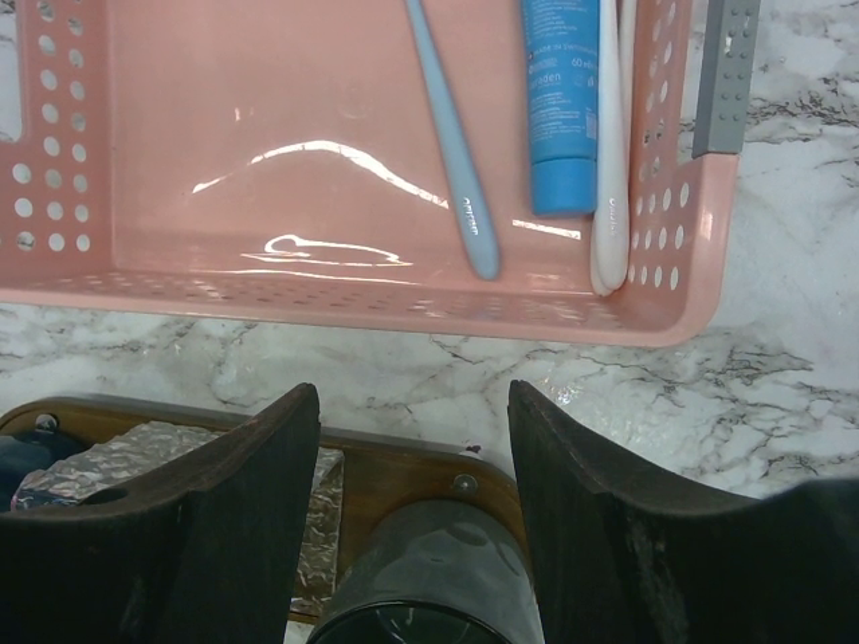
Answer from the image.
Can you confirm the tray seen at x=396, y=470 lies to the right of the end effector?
No
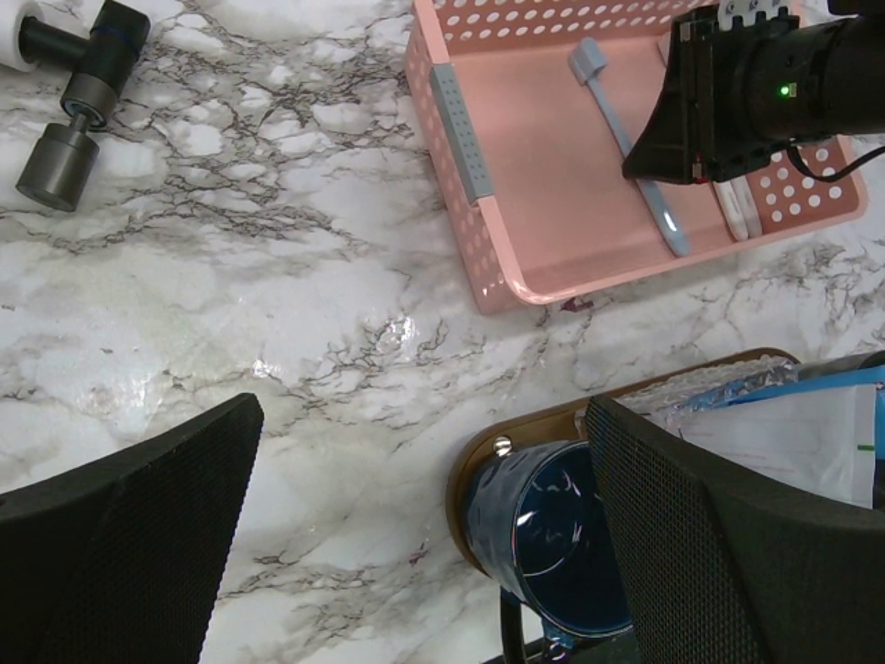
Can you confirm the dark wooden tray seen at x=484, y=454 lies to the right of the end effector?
Yes
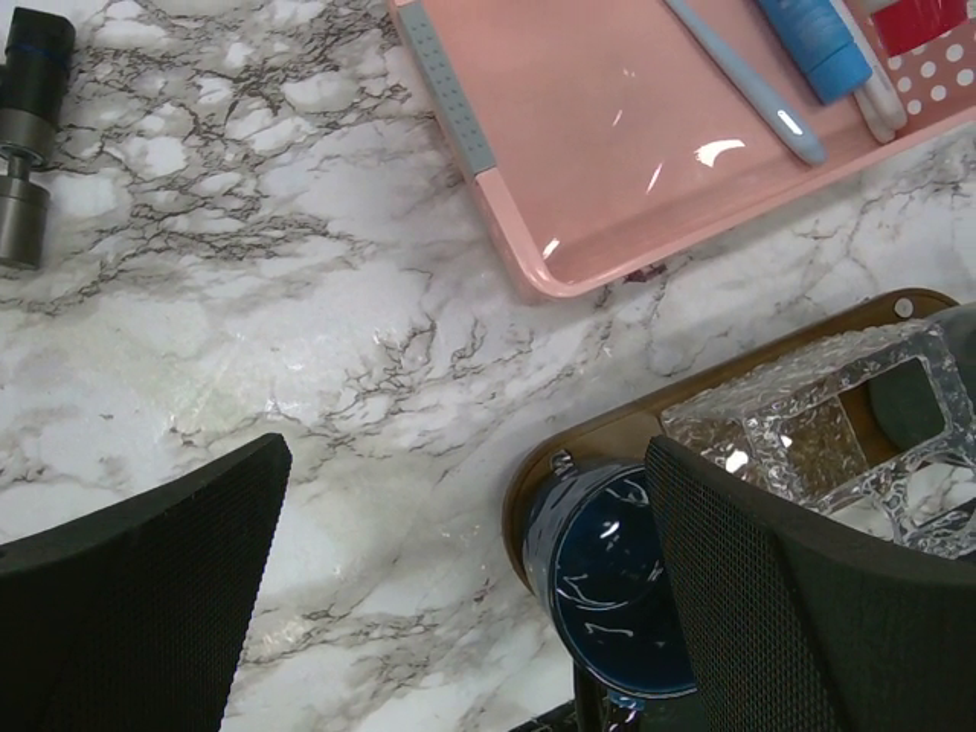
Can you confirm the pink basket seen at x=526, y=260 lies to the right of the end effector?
Yes
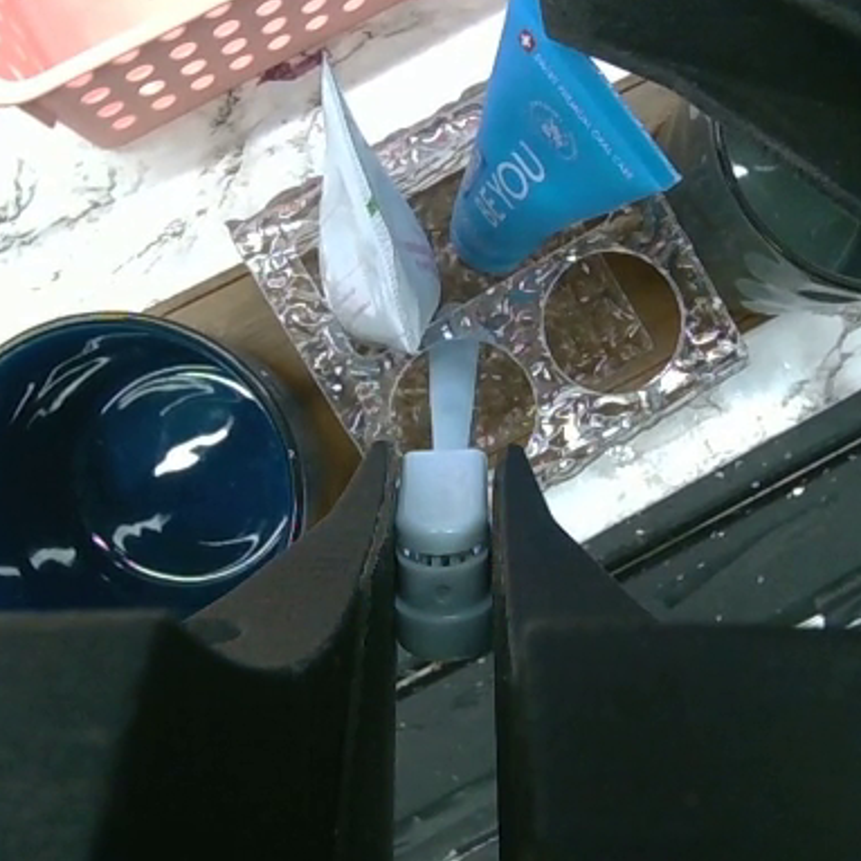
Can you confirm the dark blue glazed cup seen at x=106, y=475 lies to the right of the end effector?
No
